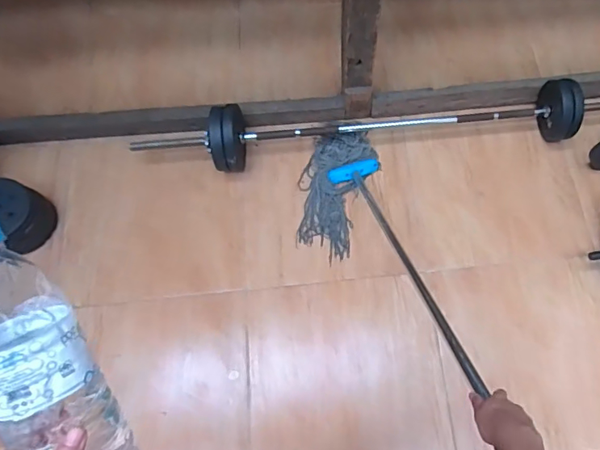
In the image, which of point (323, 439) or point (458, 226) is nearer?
point (323, 439)

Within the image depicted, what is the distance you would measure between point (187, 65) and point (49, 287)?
1.328 meters

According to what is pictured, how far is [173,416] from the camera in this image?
1.225m

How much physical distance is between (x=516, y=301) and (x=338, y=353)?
482 mm

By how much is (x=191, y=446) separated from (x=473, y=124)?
1179mm

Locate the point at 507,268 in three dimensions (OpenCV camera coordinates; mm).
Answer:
(570, 120, 1232)

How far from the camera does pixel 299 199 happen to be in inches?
54.59

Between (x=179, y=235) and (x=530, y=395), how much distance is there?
101.0cm

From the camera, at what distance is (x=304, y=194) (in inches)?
54.63

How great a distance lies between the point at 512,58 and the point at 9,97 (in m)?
1.533

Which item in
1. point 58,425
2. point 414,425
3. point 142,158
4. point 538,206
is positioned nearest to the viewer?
point 58,425

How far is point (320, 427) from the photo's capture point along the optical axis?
1173 mm

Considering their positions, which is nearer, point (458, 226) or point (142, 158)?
point (458, 226)

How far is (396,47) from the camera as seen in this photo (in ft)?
4.995

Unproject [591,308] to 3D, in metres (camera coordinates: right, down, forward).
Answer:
(0.783, 0.224, 1.176)

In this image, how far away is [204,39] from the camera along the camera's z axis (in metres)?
1.585

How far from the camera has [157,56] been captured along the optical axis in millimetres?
1559

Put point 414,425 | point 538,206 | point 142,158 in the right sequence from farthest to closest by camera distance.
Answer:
point 142,158
point 538,206
point 414,425

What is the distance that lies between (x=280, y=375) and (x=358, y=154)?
63.8 cm

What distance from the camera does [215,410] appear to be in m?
1.221

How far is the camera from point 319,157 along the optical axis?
138.0cm

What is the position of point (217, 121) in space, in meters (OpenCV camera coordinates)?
(-0.206, -0.272, 1.298)

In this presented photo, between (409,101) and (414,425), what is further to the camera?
(409,101)
